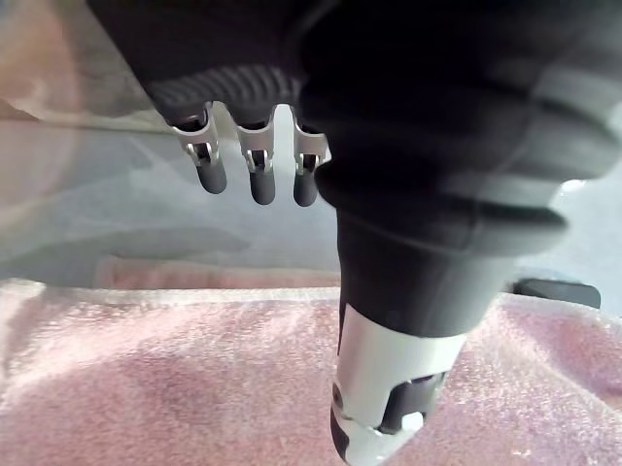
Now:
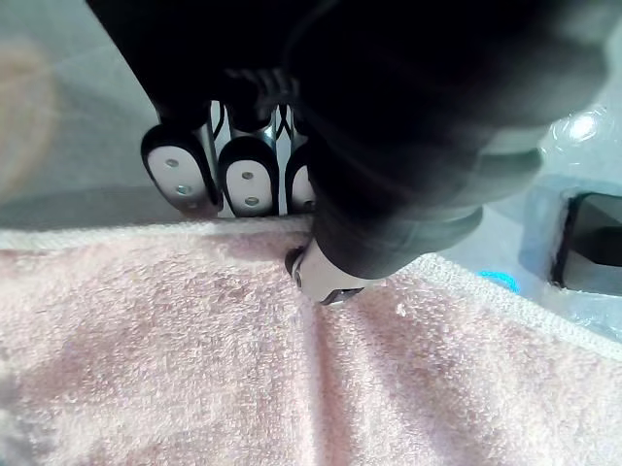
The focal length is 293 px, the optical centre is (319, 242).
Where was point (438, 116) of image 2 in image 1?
on the gripper
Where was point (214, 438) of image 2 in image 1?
out of view
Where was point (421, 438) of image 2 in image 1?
out of view
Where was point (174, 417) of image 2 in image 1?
out of view
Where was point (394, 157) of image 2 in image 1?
on the gripper
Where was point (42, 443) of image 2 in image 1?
out of view
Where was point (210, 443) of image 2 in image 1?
out of view
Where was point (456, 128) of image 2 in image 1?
on the gripper
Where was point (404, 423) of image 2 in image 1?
out of view
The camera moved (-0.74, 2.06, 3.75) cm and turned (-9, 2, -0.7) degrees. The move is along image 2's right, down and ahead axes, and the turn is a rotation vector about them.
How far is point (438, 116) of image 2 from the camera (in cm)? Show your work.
In image 1: it moves with the camera, so can't triangulate
Depth ≈ 4.6 cm
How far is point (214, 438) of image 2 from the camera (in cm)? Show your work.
In image 1: out of view, so can't triangulate
Depth ≈ 11.5 cm
